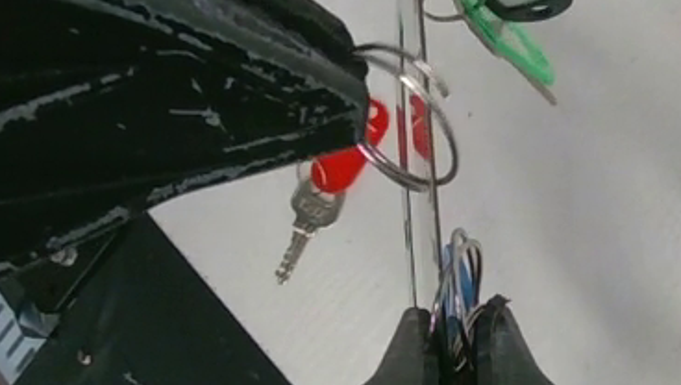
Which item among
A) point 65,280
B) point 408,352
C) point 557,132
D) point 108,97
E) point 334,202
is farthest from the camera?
point 65,280

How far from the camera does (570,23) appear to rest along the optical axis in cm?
33.4

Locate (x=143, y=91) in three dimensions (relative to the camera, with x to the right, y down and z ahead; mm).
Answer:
(-22, -11, 96)

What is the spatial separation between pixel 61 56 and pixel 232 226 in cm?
31.7

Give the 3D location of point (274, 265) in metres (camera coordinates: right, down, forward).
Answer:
(-0.029, 0.035, 0.388)

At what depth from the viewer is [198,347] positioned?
0.402 m

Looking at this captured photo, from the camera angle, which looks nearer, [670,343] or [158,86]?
[158,86]

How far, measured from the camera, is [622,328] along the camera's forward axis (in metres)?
0.307

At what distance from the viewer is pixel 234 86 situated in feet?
0.328

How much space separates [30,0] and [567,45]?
11.27 inches

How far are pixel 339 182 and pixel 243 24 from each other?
0.277 meters

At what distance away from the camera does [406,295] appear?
13.94 inches

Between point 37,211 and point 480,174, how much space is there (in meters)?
0.259

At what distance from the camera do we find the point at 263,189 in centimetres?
39.6

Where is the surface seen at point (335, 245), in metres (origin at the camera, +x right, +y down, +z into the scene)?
(-0.001, 0.025, 0.374)

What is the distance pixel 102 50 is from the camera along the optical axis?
0.088m

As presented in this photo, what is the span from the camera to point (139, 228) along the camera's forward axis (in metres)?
0.428

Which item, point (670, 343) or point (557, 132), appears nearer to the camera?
point (670, 343)

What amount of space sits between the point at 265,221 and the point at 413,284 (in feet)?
0.276

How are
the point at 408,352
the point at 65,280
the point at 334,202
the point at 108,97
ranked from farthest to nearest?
the point at 65,280 → the point at 334,202 → the point at 408,352 → the point at 108,97

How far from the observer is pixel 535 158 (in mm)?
333

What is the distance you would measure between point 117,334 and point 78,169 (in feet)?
1.122

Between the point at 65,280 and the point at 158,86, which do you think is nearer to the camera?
the point at 158,86
